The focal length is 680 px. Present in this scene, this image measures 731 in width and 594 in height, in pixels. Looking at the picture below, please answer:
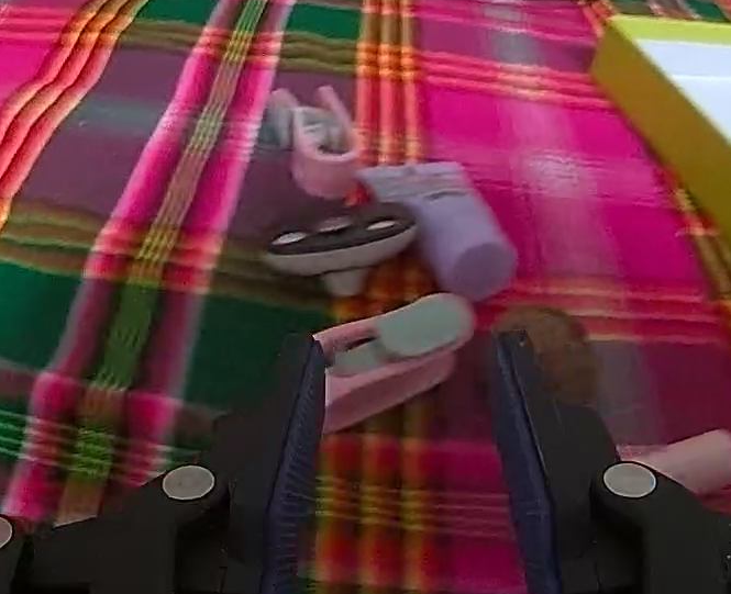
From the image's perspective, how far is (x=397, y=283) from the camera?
0.673 ft

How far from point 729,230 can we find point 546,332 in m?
0.120

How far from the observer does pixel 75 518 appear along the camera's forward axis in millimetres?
145

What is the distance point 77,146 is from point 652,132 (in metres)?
0.234

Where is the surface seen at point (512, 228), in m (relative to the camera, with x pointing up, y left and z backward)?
(0.023, -0.050, -0.228)

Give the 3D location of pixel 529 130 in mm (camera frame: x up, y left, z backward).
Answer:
(69, -68, -271)

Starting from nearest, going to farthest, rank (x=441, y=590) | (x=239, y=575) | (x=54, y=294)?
(x=239, y=575) → (x=441, y=590) → (x=54, y=294)

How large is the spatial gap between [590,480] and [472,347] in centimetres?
11.0

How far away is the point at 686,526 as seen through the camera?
0.234ft

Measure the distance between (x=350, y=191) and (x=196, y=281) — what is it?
63mm

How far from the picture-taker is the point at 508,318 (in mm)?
174

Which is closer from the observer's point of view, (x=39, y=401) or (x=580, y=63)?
(x=39, y=401)

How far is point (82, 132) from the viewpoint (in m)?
0.234

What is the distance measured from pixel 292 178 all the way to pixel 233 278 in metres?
0.051

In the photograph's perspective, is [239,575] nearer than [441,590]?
Yes

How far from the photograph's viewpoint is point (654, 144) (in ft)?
0.882

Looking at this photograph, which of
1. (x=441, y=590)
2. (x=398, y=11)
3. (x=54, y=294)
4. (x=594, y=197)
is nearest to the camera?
(x=441, y=590)

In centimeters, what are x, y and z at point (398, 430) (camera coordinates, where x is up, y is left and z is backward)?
(-3.5, -0.8, -17.3)

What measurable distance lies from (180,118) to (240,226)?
6.5cm

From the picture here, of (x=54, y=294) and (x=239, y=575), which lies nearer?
(x=239, y=575)

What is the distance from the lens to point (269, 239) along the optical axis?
0.208 metres

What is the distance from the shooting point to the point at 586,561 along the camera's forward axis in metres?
0.073

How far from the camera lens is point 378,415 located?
6.91 inches
